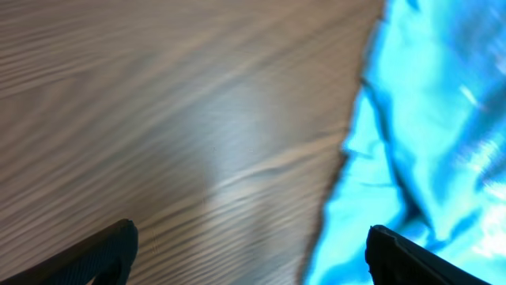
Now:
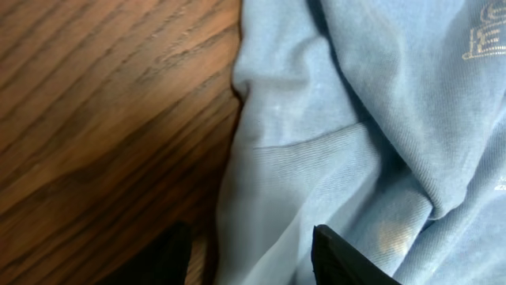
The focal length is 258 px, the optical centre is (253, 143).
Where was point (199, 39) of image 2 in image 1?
[333, 128]
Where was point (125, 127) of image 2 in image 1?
[296, 155]
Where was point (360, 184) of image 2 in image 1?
[394, 216]
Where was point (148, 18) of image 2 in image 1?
[315, 116]
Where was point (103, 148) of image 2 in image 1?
[285, 162]
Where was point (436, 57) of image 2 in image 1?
[440, 163]
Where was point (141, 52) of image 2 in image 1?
[310, 128]
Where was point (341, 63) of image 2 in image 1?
[392, 154]
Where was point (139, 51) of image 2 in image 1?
[309, 127]
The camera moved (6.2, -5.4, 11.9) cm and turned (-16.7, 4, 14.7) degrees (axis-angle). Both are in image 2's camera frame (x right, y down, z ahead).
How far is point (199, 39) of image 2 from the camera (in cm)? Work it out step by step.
In image 1: (333, 128)
Lens distortion: small
Corrected for the turn = (333, 128) rotated by (16.7, -4, -14.7) degrees = (302, 32)
Shift in x = 302 - 199 = 103 px
Pixels from centre = 302 - 253 = 49 px
Depth = (focal length · move right - pixels from centre · move ahead) / shift = (258 · 6.2 - 49 · 11.9) / 103 = (1599.6 - 583.1) / 103 = 1016.5 / 103 = 9.9 cm
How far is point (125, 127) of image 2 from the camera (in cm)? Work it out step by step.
In image 1: (296, 155)
Lens distortion: small
Corrected for the turn = (296, 155) rotated by (16.7, -4, -14.7) degrees = (271, 70)
Shift in x = 271 - 125 = 146 px
Pixels from centre = 271 - 253 = 18 px
Depth = (focal length · move right - pixels from centre · move ahead) / shift = (258 · 6.2 - 18 · 11.9) / 146 = (1599.6 - 214.2) / 146 = 1385.4 / 146 = 9.5 cm
